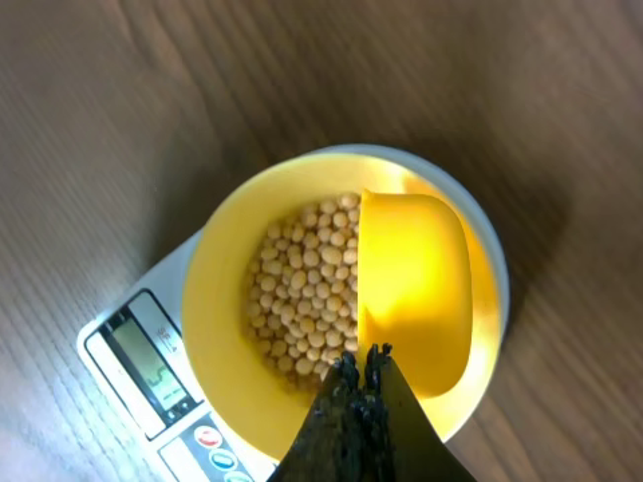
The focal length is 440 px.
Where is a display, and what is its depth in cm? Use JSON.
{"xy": [158, 376], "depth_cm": 23.5}
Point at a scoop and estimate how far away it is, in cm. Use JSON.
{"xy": [414, 309], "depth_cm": 10.8}
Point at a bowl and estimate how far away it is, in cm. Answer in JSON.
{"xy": [263, 409], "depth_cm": 17.8}
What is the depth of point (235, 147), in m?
0.25
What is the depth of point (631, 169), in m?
0.23
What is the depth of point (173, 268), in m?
0.23
